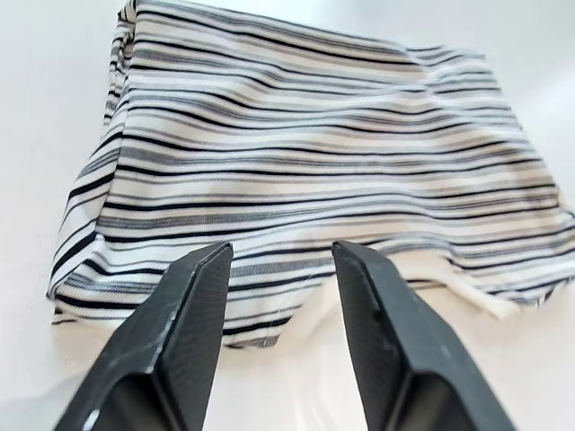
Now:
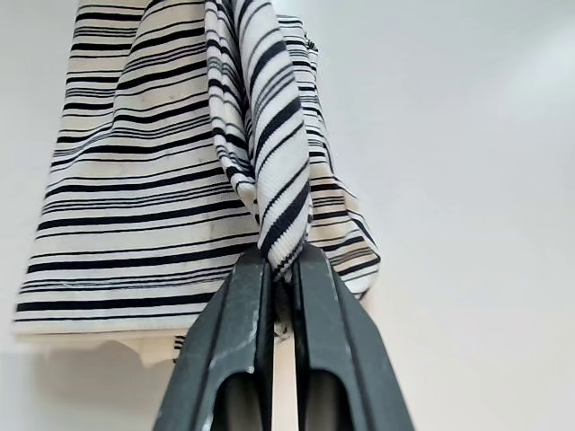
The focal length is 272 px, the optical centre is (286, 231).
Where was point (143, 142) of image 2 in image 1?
[271, 164]
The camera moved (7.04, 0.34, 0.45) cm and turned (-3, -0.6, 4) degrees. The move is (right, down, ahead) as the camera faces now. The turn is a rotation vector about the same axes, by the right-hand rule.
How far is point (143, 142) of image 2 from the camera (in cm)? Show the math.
Same point in image 1: (271, 164)
Lens distortion: small
With the camera's turn undone = (271, 164) rotated by (3, 0.6, -4) degrees = (268, 150)
Disparity in x = 268 − 143 = 125 px
Pixels from centre = 268 − 286 = -18 px
Depth = (focal length × move right − pixels from centre × move ahead) ÷ disparity = (272 × 7.04 − (-18) × 0.45) ÷ 125 = (1914.88 − (-8.1)) ÷ 125 = 1922.98 ÷ 125 = 15.4 cm
